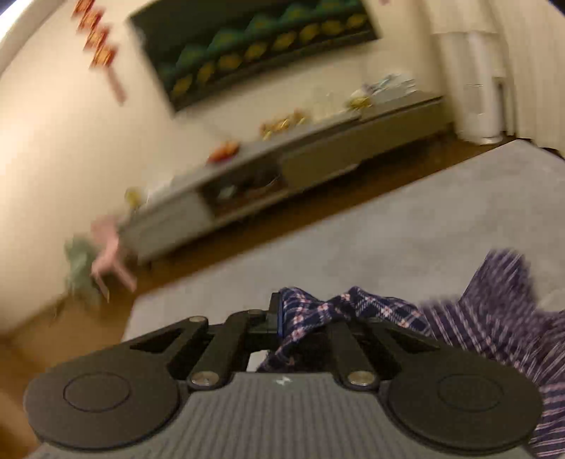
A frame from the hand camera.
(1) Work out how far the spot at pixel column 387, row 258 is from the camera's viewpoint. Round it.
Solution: 44 centimeters
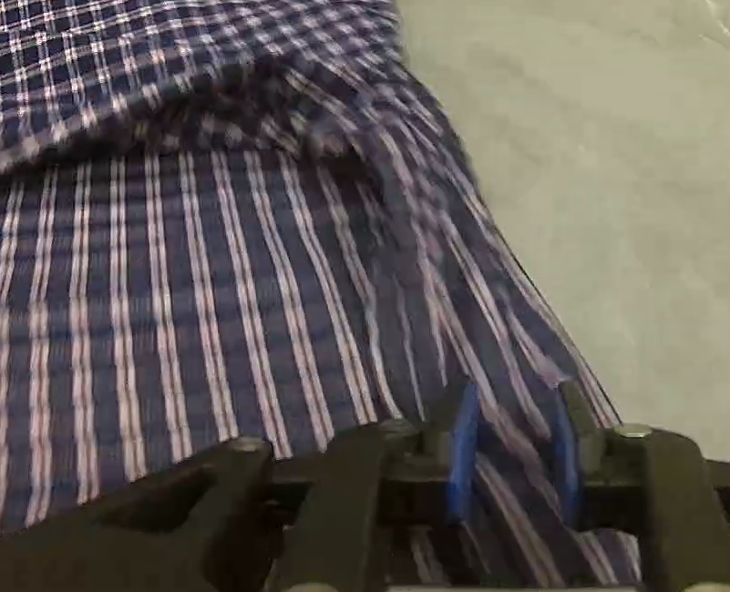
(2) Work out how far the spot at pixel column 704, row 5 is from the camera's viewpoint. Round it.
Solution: 43 centimeters
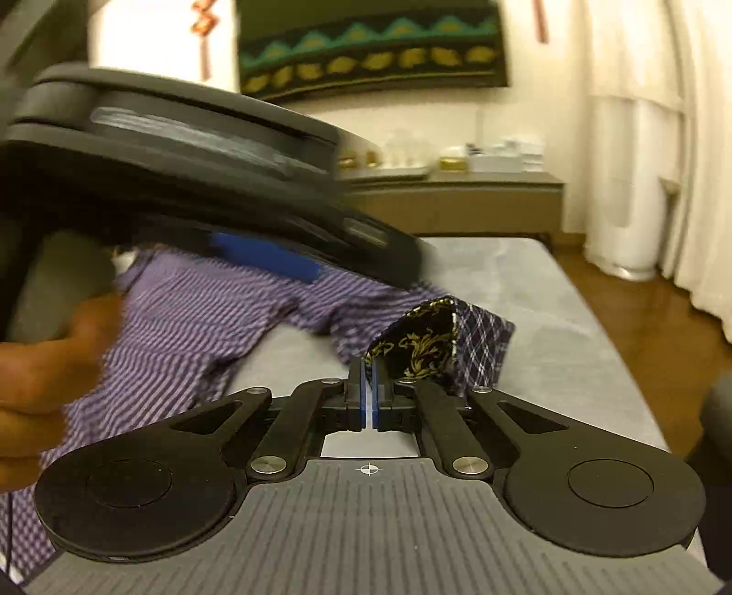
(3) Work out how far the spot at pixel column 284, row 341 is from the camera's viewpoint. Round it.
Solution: 34 centimeters
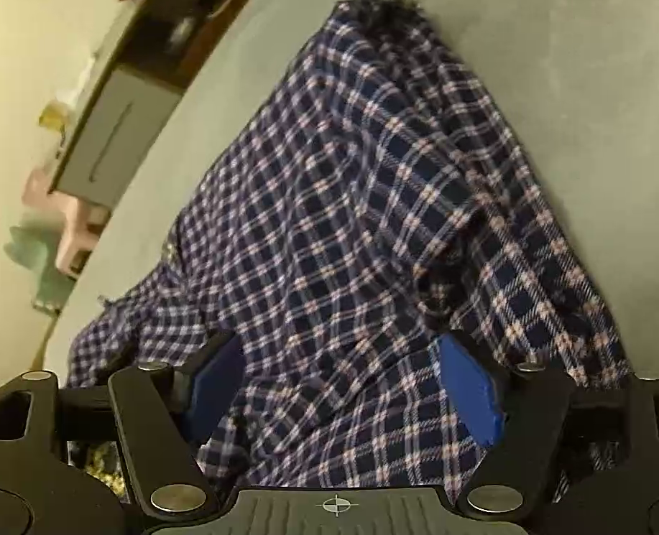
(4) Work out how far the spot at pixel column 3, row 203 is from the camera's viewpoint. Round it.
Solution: 207 centimeters
